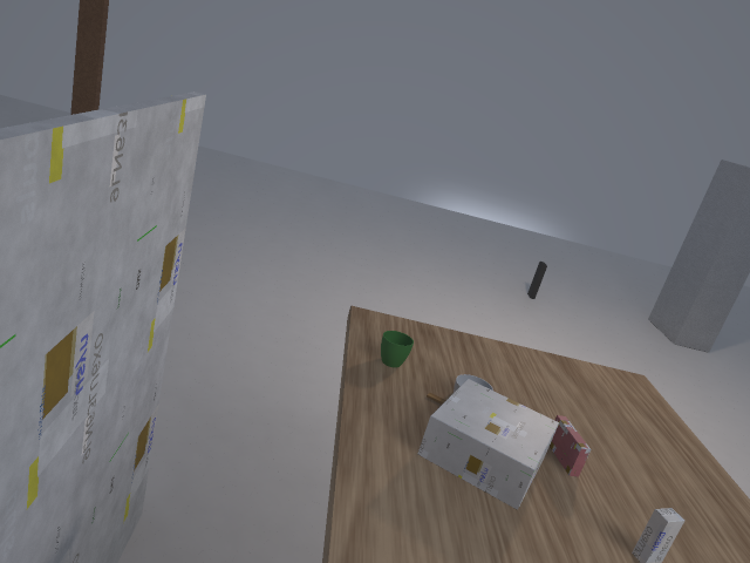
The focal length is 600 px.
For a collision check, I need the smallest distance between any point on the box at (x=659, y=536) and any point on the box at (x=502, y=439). roughly 5.2 inches
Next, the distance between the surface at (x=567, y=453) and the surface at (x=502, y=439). roughly 5.6 inches
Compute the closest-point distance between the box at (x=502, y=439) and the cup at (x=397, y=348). roughly 4.8 inches
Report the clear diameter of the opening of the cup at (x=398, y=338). roughly 1.9 inches
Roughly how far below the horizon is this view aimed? roughly 20 deg
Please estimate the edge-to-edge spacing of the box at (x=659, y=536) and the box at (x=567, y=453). roughly 5.0 inches
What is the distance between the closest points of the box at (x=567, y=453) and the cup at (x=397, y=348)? roughly 9.6 inches
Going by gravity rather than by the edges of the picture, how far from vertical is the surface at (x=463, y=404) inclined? roughly 90 deg
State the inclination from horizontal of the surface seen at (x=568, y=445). roughly 89 deg
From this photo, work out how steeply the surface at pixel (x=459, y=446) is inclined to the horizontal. roughly 90 deg
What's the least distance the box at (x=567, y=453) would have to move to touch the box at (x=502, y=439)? roughly 0.9 inches
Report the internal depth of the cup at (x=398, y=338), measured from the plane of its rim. roughly 1.5 inches
